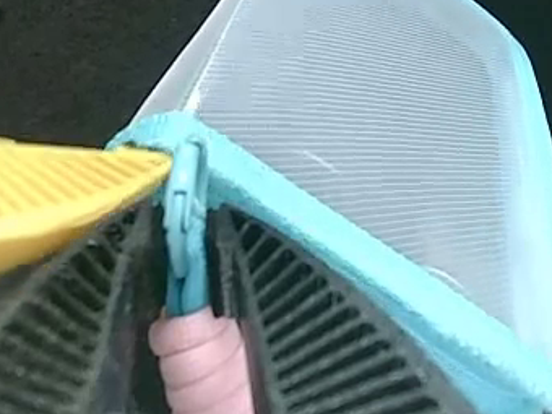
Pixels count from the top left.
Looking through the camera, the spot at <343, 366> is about ten centimetres away.
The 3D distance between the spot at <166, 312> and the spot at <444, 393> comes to five centimetres.
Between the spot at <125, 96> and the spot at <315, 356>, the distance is nineteen centimetres.
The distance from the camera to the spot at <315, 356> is ten centimetres.
